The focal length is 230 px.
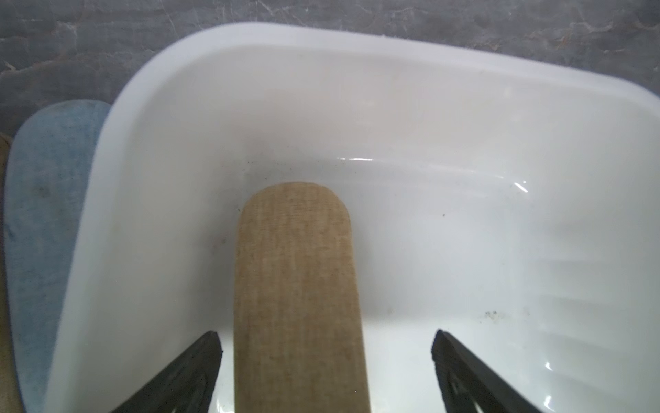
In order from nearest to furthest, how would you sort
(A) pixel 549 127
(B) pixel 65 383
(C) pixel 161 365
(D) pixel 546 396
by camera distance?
(B) pixel 65 383 → (C) pixel 161 365 → (A) pixel 549 127 → (D) pixel 546 396

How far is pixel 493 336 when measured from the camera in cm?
15.1

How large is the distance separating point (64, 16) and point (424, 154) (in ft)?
0.79

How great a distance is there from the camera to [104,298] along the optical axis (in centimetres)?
6.7

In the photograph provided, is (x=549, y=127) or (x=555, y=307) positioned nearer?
(x=549, y=127)

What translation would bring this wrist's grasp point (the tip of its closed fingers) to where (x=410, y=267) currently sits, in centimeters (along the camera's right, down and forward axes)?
(5.3, -1.5, 5.4)

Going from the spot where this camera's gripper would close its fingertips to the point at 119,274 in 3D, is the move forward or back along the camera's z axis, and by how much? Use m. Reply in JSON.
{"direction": "back", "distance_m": 0.025}

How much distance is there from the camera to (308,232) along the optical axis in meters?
0.11

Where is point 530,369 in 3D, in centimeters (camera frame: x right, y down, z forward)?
(13.4, 9.9, 15.2)

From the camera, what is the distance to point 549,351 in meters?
0.15

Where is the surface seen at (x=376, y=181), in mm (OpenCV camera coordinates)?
(32, -16, 151)

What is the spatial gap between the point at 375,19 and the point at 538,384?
263 millimetres

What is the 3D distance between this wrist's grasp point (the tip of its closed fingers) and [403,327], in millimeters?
70

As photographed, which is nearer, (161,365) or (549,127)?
(161,365)

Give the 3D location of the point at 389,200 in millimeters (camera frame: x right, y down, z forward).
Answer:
(41, -5, 151)

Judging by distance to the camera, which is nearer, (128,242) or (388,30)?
(128,242)

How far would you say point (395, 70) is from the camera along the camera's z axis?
0.09 metres

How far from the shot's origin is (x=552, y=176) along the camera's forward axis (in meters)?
0.15

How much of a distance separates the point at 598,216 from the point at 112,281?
0.758 feet

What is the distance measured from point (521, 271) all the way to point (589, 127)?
0.09 metres

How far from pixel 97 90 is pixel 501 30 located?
0.975 ft

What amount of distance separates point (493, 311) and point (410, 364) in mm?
66

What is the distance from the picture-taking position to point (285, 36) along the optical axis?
0.08 metres

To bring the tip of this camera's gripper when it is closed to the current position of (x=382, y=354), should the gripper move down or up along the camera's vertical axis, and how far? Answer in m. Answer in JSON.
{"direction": "down", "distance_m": 0.032}

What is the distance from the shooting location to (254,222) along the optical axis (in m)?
0.10

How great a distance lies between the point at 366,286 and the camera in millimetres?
143

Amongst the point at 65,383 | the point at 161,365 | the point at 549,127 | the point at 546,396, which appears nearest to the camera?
the point at 65,383
